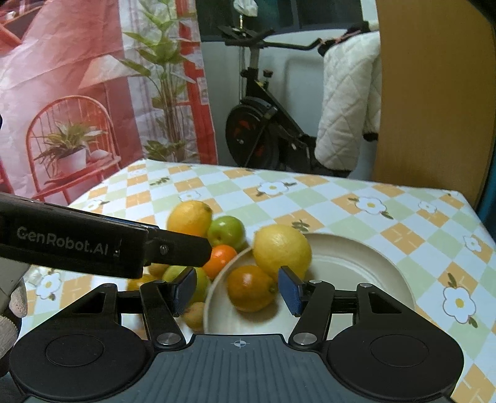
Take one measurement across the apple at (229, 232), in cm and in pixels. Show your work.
Physical size ≈ 4.4 cm
Edges: (209, 228), (245, 236)
Size in pixels = sqrt((245 - 209)^2 + (236 - 228)^2) = 37 px
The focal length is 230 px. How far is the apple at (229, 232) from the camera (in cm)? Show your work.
Distance = focal length * physical size / size in pixels = 230 * 4.4 / 37 = 27.4 cm
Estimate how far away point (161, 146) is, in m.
1.041
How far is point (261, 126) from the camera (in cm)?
118.0
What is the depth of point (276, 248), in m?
0.216
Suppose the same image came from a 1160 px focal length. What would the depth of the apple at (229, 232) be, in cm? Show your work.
Distance = focal length * physical size / size in pixels = 1160 * 4.4 / 37 = 137.9 cm
